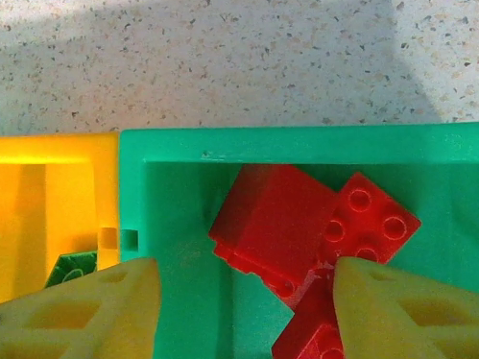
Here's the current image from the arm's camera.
In a straight line, how far is the red legos at [316, 230] from the fingertips? Roughly is fine.
Answer: about 2 inches
How far in front of the tool tip does the yellow bin at [19, 151] sit along the gripper's axis, ignoring sideways offset? Roughly is fine.
Answer: about 2 inches
In this wrist-cam shot, is the yellow bin at [19, 151] on the left or the right side of the fingers?
Answer: left
